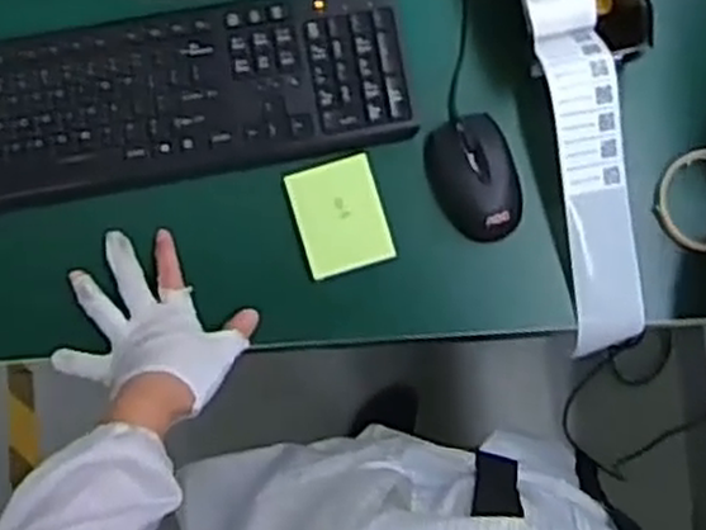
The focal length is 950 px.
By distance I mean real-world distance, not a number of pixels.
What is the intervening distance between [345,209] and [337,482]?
24.3 centimetres

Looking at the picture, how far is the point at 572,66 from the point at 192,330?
0.375 metres

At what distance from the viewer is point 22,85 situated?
0.791m

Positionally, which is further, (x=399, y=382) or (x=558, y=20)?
(x=399, y=382)

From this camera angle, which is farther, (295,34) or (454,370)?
(454,370)

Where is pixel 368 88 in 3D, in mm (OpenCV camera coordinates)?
(13, -149, 798)

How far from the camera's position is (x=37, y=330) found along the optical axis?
0.788 meters

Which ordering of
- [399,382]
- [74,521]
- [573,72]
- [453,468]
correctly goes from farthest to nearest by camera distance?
1. [399,382]
2. [573,72]
3. [453,468]
4. [74,521]

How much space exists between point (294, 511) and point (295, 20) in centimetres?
40.5

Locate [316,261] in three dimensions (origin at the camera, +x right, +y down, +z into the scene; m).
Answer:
(-0.031, -0.003, 0.793)

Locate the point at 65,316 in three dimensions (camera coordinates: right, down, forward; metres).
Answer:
(-0.240, 0.043, 0.791)

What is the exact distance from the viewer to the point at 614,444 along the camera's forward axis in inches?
60.89

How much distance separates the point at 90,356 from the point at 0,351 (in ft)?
0.255

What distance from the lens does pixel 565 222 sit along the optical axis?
0.784 m

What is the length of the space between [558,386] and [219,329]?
0.927 metres

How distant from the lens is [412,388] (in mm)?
1539

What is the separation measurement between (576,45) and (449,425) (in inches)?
34.99

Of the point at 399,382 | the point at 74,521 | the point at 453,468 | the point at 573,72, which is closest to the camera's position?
the point at 74,521

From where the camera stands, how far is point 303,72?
80.0 centimetres

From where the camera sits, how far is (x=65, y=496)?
0.617 metres

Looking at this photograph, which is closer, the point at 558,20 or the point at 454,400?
the point at 558,20

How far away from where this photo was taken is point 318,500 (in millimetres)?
650

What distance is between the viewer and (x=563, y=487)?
739 millimetres
